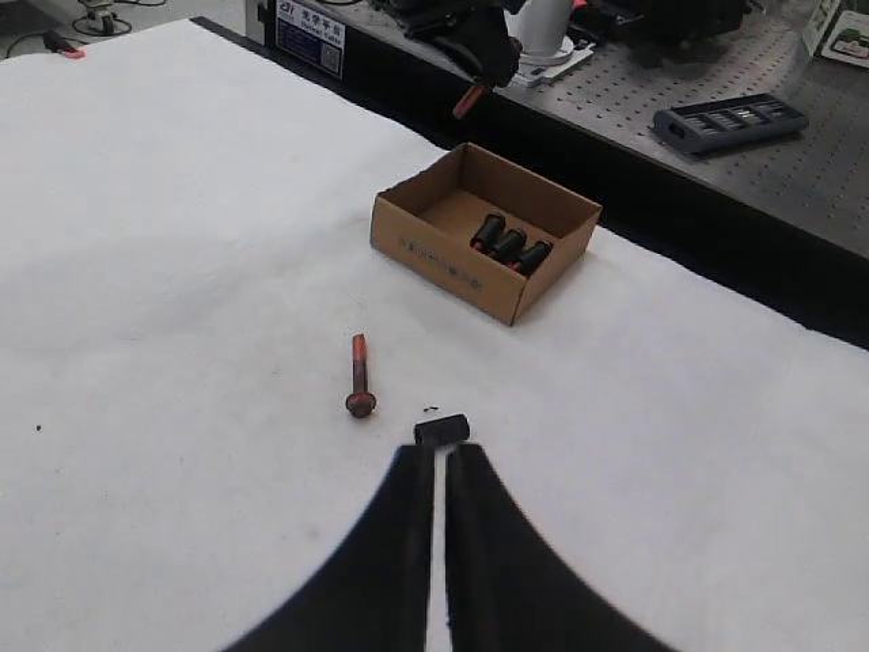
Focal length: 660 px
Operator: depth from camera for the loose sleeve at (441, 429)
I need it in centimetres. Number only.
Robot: 44.6
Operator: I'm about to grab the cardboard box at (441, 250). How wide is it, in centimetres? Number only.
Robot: 16.9
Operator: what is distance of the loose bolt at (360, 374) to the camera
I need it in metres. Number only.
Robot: 0.471
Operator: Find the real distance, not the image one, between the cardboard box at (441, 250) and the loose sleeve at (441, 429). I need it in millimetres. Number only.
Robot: 165
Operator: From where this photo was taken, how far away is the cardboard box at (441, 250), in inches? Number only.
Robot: 21.6
